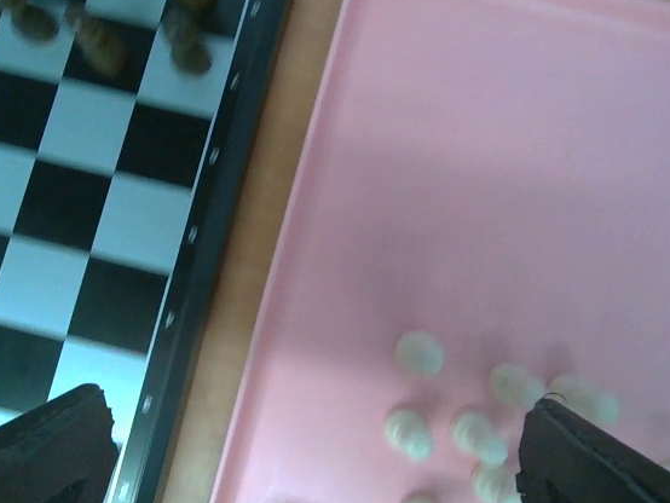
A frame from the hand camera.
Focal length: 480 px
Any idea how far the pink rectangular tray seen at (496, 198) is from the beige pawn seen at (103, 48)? 166 millimeters
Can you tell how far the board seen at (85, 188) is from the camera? 182 millimeters
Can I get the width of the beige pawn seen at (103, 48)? 14 millimeters
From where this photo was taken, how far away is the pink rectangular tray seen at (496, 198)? 197 millimeters
